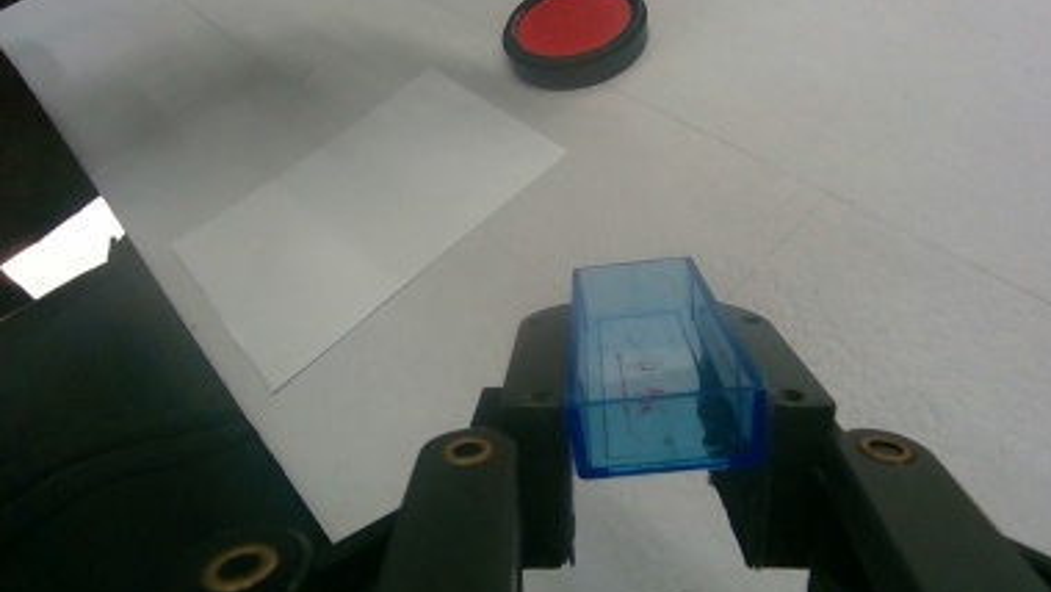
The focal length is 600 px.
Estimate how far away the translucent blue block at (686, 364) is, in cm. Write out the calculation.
True size ~ 2.4 cm
Edges: (571, 372), (750, 360)
Size in the image = sqrt((750 - 571)**2 + (372 - 360)**2) = 179 px
Distance from the camera = focal length * true size / size in the image = 600 * 2.4 / 179 = 8.0 cm
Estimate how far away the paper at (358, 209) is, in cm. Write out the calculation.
True size ~ 14.4 cm
Edges: (225, 317), (488, 106)
Size in the image = sqrt((488 - 225)**2 + (317 - 106)**2) = 337 px
Distance from the camera = focal length * true size / size in the image = 600 * 14.4 / 337 = 25.6 cm
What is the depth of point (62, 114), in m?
0.34
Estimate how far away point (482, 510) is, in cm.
6.1
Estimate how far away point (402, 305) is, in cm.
22.5
